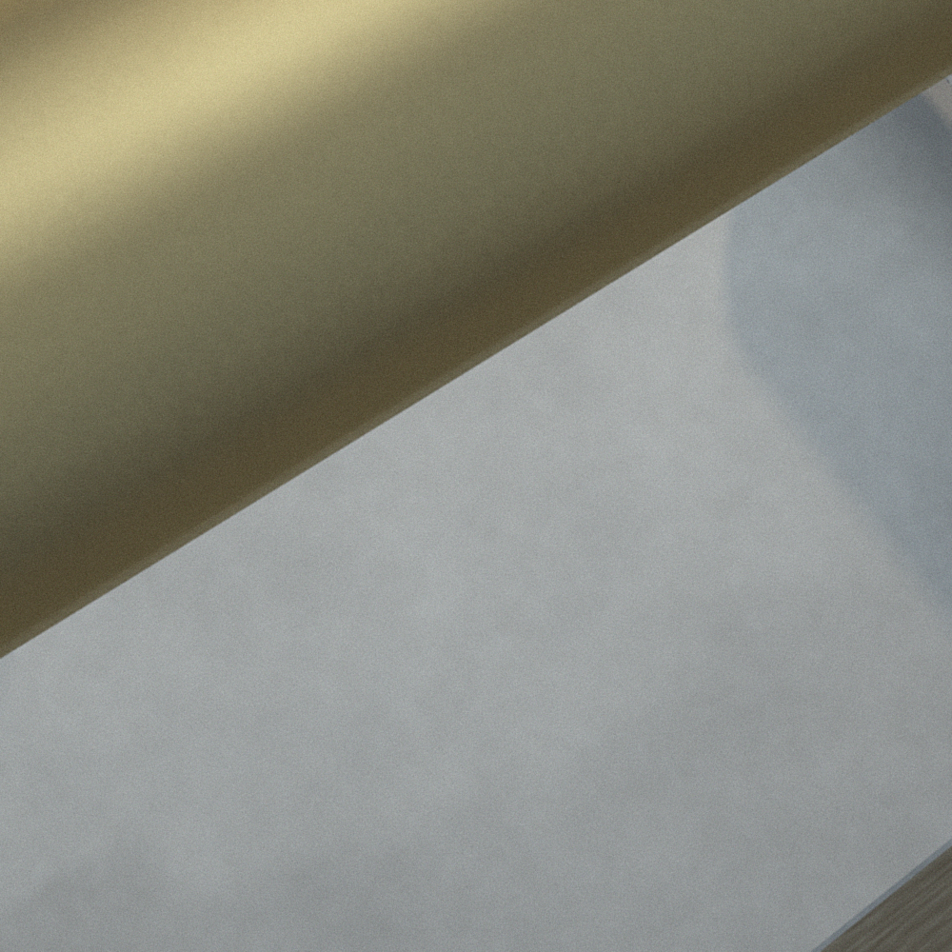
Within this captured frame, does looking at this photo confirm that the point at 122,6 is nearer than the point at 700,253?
Yes

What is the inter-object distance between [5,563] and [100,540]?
0.011m

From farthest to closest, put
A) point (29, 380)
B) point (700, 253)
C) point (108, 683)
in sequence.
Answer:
point (700, 253), point (108, 683), point (29, 380)

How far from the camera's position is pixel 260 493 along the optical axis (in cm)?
20.5

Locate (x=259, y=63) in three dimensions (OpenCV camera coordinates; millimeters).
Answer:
(-21, -40, 181)

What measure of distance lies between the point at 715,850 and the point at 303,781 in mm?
135

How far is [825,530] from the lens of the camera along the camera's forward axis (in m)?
0.636

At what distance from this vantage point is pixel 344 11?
18.5cm

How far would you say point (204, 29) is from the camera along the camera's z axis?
18.2 cm

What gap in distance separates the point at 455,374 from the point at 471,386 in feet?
1.430

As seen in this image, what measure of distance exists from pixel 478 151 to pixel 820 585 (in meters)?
0.461

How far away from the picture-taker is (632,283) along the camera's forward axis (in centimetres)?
66.0

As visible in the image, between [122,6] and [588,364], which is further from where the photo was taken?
[588,364]

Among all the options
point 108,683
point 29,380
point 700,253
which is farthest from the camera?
point 700,253

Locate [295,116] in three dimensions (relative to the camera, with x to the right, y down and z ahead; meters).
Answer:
(-0.017, -0.034, 0.181)

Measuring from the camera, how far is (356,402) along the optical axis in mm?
197

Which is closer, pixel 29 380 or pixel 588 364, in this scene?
pixel 29 380

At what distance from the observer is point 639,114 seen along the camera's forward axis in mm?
199

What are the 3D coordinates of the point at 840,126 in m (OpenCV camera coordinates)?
(0.043, -0.041, 0.223)

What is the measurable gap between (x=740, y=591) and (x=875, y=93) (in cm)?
41.7

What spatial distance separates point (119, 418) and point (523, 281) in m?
0.048

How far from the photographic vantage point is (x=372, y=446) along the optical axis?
64.4 cm

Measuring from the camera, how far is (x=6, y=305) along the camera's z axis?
0.560 feet
